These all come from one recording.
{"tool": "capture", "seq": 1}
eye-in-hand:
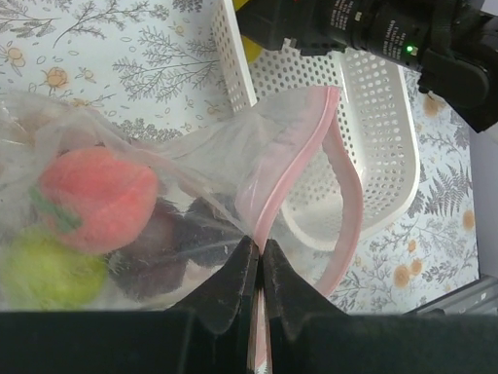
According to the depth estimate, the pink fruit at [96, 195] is 253 mm from the camera.
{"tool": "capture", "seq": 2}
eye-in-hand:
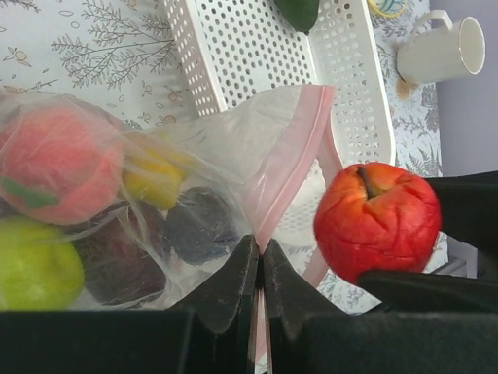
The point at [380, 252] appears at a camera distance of 178 mm.
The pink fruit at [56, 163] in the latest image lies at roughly 223 mm from the camera.
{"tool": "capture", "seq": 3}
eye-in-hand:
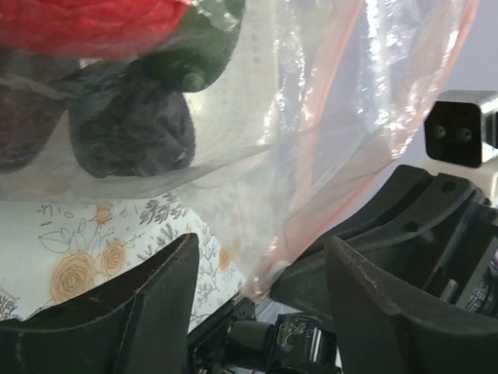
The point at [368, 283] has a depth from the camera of 94 mm.
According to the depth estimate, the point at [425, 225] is 187 mm from the camera.
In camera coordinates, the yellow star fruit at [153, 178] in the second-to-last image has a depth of 259 mm.
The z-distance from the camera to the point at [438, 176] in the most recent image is 210 mm.
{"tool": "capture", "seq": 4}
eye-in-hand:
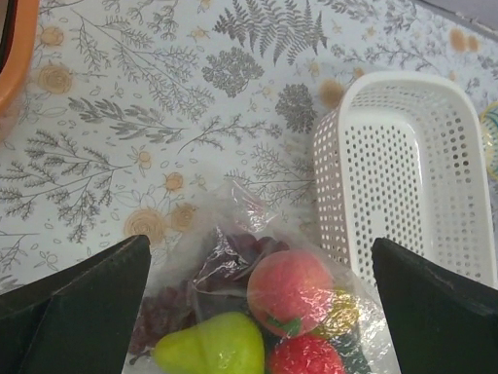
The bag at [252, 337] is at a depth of 304 mm.
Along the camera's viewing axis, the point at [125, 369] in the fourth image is 358 mm out.
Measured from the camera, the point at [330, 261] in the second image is 197 mm away.
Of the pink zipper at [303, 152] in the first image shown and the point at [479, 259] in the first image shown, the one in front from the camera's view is the pink zipper at [303, 152] in the first image shown.
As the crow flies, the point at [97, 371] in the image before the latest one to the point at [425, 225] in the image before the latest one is 169 mm.
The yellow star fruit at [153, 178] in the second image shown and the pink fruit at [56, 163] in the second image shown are 60 mm apart.
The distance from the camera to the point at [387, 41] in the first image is 308 mm.
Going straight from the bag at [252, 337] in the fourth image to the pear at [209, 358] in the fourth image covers 38 mm.
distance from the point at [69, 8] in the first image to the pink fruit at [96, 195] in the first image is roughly 239 mm
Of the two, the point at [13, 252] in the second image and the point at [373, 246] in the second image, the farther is the point at [13, 252] in the second image.
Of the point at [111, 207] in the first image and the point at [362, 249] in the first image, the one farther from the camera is the point at [362, 249] in the first image.
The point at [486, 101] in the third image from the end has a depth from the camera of 685 mm.
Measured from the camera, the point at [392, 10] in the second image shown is 555 mm away.
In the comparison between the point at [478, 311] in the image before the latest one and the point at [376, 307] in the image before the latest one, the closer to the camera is the point at [376, 307] in the image before the latest one.
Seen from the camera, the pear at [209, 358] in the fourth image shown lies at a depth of 288 mm.
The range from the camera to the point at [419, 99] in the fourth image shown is 494 mm.
